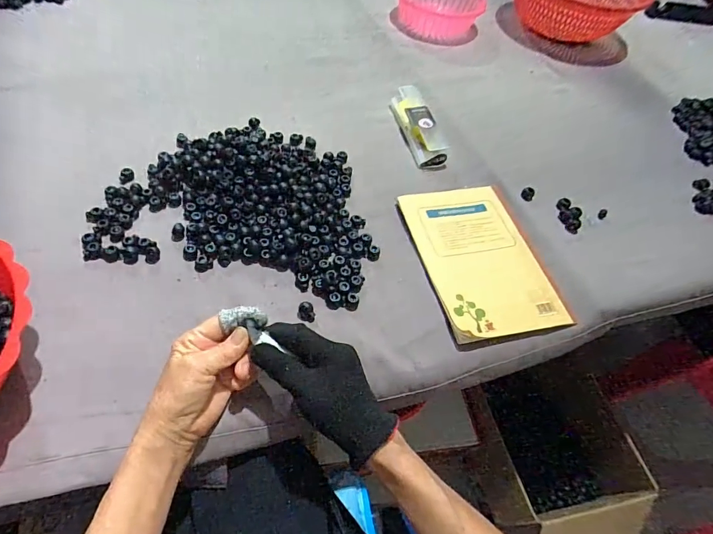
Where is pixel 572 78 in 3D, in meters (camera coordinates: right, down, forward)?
(0.387, -0.343, 0.789)

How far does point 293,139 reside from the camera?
586 mm

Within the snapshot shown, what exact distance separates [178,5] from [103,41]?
20.1cm

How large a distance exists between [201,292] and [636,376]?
0.77m

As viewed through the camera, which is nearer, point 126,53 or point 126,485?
point 126,485

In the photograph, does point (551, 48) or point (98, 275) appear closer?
point (98, 275)

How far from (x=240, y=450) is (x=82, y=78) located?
0.60m

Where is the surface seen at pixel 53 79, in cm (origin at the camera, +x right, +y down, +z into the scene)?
(-45.7, -28.2, 56.8)

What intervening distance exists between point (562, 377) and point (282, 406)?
718 mm

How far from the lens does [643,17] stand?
1.09m

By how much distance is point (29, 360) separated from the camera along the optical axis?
13.65 inches

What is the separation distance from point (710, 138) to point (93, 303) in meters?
0.93

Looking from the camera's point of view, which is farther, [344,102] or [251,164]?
[344,102]

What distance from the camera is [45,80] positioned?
1.845 ft

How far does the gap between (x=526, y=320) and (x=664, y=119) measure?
0.54 meters

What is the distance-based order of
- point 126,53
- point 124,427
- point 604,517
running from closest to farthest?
point 124,427
point 126,53
point 604,517

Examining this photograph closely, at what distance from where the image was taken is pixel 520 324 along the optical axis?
18.17 inches

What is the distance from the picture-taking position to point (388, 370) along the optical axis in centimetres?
41.8

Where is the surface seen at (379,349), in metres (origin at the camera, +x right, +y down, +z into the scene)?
(0.022, 0.086, 0.429)

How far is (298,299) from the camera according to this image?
17.26 inches

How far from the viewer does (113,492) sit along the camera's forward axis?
0.899 feet

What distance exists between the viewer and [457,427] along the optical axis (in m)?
0.82

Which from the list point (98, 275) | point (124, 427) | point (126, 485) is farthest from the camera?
point (98, 275)
